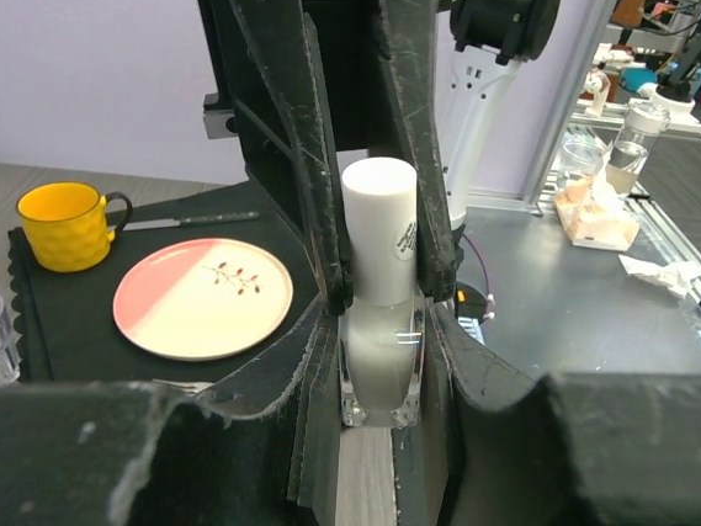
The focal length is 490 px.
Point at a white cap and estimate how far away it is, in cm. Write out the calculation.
Pixel: (651, 117)
Opposite edges: (628, 111), (668, 124)
Size in the image = sqrt((668 - 628)^2 + (124 - 111)^2) = 42 px
Actual size ≈ 7.1 cm
Depth = focal length * actual size / size in the image = 490 * 7.1 / 42 = 82.8 cm
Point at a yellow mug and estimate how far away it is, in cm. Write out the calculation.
Pixel: (64, 224)
Opposite edges: (24, 227), (123, 227)
Size in the image = 123 - 24 = 99 px
Actual size ≈ 12.0 cm
Depth = focal length * actual size / size in the image = 490 * 12.0 / 99 = 59.4 cm
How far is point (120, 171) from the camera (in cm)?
83.9
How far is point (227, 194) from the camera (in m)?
0.785
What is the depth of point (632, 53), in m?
1.250
